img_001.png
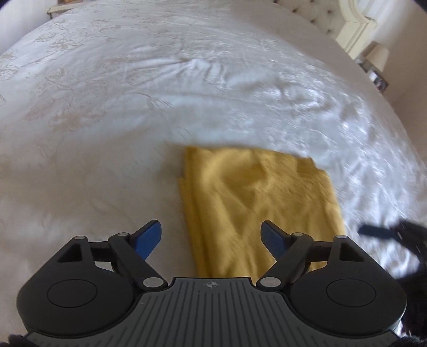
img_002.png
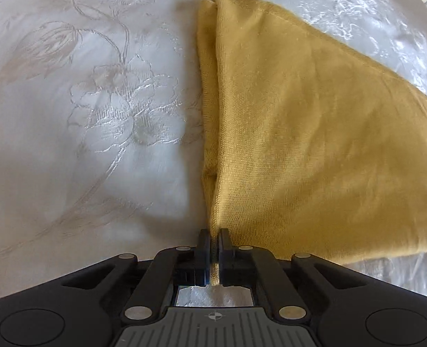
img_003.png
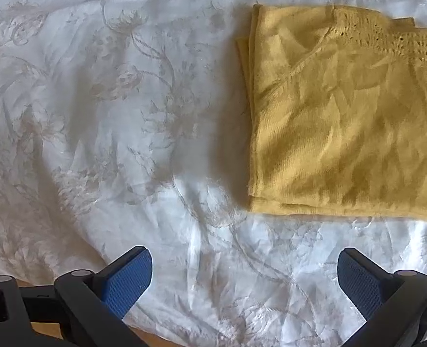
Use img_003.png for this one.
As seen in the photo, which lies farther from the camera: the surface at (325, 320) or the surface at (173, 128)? The surface at (173, 128)
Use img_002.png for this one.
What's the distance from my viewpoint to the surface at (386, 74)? 26.8 cm
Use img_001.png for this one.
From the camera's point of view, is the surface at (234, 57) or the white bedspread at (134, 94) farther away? The surface at (234, 57)
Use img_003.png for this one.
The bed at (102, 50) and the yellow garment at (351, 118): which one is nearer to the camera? The yellow garment
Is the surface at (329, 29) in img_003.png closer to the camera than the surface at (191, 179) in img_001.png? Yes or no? No
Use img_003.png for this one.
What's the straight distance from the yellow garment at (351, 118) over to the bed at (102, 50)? 27.2 cm
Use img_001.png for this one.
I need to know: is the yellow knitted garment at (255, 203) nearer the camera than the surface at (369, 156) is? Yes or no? Yes
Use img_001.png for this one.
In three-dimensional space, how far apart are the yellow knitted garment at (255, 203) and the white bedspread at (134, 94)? 22.7 cm
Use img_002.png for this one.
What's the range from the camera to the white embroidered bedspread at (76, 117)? 12.9 cm
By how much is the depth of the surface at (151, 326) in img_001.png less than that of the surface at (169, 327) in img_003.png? 24.2 cm
